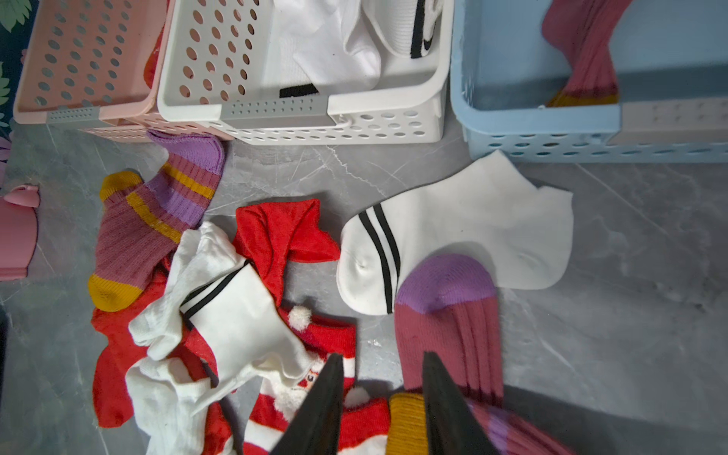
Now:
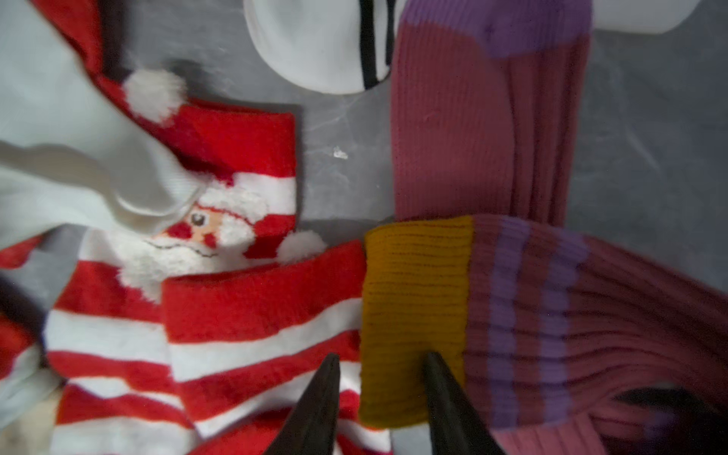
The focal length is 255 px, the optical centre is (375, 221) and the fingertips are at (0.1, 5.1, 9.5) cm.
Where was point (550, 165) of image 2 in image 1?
[486, 364]
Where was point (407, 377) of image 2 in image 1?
out of view
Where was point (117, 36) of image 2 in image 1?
[286, 286]
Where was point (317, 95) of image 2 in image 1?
[366, 315]
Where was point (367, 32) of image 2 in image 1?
[388, 287]
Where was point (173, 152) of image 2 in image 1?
[303, 344]
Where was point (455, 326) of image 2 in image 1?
out of view
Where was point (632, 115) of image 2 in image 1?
[542, 330]
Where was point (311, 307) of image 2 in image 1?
[358, 438]
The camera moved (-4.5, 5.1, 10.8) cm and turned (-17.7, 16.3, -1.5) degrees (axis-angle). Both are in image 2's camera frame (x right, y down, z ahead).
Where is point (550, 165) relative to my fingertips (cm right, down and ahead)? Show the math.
Match in image 1: (486, 364)
Lens distortion: small
With the camera's turn undone = (486, 364) rotated by (17.7, -16.3, 1.5) degrees = (398, 268)
Parallax in x = 398 - 550 = -152 px
Pixels from centre = 398 - 375 = 23 px
Depth = (focal length · move right - pixels from centre · move ahead) / parallax = (255 · (-4.5) - 23 · 10.8) / (-152) = (-1147.5 - 248.4) / (-152) = -1395.9 / (-152) = 9.2 cm
Right of the camera = (x - centre x) · depth / focal length = (550 - 375) · 9.2 / 255 = 6.3 cm
Down from the camera = (y - centre y) · depth / focal length = (165 - 221) · 9.2 / 255 = -2.0 cm
Offset = (right, down, depth) - fingertips = (6.3, -2.0, 9.2) - (0.1, 5.1, 9.5) = (6.2, -7.1, -0.3) cm
Is that point where the fingertips would close? no
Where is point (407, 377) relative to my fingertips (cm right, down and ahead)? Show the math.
Match in image 1: out of view, so can't triangulate
Depth by eye ≈ 8.7 cm
Right of the camera ≈ 1.1 cm
Down from the camera ≈ 5.0 cm
Offset = (right, down, depth) - fingertips = (1.1, 5.0, 8.7) - (0.1, 5.1, 9.5) = (1.0, -0.1, -0.8) cm
Is that point where the fingertips would close? yes
